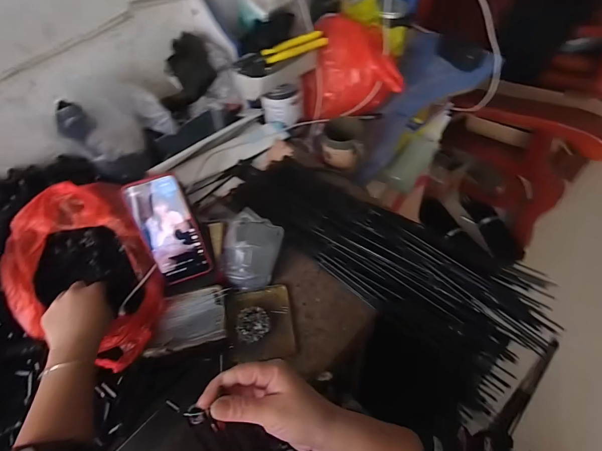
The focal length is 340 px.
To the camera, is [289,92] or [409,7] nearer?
[289,92]

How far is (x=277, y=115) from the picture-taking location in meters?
0.83

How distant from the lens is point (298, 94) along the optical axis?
77.1 centimetres

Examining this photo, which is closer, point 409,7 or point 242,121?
point 242,121

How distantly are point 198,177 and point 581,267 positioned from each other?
1.25m

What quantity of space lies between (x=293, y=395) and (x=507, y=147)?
1370 mm

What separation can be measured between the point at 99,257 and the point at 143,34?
45.5 cm

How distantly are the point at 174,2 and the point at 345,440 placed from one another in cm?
80.3

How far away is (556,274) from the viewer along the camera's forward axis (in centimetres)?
120.1

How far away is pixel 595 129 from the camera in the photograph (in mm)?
1053

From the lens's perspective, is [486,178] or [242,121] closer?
[242,121]

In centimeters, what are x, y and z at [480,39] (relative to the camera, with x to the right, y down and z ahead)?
(51.2, -53.0, 96.3)

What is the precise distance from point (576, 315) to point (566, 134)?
23.72 inches

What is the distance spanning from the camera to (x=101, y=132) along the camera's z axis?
598 mm

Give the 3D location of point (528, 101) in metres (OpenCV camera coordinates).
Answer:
(0.887, -0.484, 1.319)

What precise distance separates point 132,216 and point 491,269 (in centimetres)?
130.4

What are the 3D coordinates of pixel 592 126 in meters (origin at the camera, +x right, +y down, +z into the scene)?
(0.919, -0.313, 1.068)

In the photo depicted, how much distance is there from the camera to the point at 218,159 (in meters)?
0.71

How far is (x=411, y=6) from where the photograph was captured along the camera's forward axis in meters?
1.07

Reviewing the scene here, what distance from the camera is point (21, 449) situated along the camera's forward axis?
0.31 m

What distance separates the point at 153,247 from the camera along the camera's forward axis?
0.50 metres

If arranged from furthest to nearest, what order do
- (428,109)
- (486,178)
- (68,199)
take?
(486,178) > (428,109) > (68,199)

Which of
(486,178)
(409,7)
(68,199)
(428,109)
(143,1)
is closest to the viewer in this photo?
(68,199)
